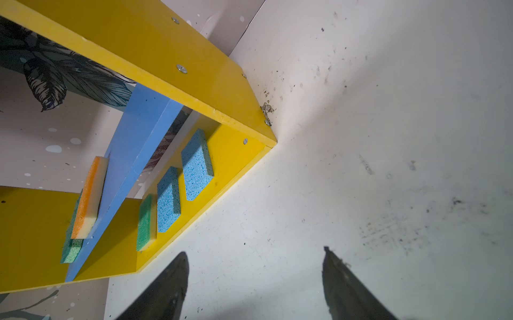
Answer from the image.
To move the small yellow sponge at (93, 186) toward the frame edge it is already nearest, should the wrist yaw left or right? right
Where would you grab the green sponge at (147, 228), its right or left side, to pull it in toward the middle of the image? right
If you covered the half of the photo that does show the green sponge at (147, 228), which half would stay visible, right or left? right
